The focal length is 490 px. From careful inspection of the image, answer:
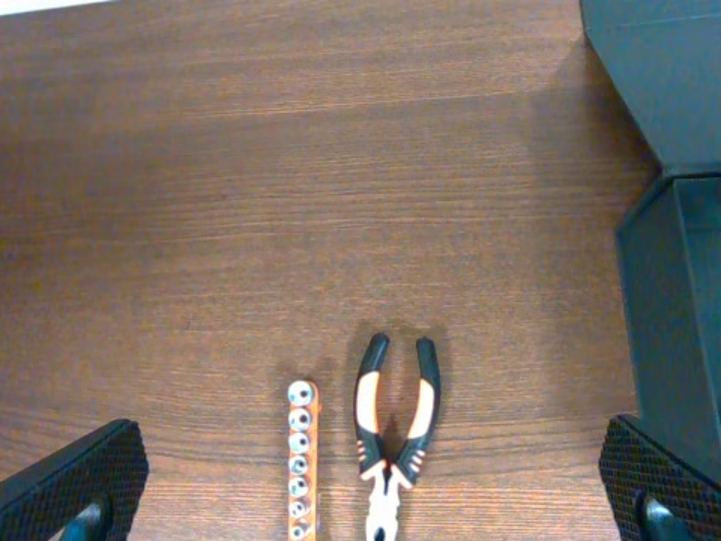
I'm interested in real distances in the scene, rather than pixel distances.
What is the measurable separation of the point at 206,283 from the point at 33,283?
14.9 centimetres

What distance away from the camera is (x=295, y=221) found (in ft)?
1.22

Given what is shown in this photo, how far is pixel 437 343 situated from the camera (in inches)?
12.89

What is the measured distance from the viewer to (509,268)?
1.094ft

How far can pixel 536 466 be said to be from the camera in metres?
0.29

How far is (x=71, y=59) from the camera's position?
46.1 centimetres

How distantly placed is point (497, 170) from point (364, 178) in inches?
3.92

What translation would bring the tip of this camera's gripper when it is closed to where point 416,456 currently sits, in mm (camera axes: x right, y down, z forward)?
(32, 79, 199)

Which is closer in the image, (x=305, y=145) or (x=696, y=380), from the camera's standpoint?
(x=696, y=380)

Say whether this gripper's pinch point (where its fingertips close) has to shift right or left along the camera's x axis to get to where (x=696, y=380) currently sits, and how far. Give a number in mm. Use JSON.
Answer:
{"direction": "right", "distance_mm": 164}

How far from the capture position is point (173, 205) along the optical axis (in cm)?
39.5

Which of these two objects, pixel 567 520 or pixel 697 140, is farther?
pixel 567 520

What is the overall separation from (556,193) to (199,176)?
277mm

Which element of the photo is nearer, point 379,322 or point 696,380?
point 696,380

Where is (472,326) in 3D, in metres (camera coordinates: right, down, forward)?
(0.076, 0.038, 0.327)

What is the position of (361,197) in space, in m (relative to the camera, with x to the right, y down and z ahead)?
(0.001, -0.055, 0.368)

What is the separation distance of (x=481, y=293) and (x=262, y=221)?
0.566 feet

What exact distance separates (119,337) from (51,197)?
0.479 ft

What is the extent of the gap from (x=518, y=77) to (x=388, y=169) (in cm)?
12.6

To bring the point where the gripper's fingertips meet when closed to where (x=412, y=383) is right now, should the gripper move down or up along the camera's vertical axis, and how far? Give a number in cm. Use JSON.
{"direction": "down", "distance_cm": 4.1}

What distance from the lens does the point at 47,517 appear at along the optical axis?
0.07 metres

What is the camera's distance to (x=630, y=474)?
0.09m

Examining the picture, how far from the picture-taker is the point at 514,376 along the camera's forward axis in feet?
1.03

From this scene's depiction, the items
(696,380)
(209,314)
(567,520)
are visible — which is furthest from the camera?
(209,314)

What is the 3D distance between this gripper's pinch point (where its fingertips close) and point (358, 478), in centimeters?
23.8

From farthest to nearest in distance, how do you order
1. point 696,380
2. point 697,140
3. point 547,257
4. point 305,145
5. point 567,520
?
point 305,145 > point 547,257 > point 567,520 > point 697,140 > point 696,380

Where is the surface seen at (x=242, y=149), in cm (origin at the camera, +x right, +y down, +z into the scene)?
(-9.5, -9.8, 39.9)
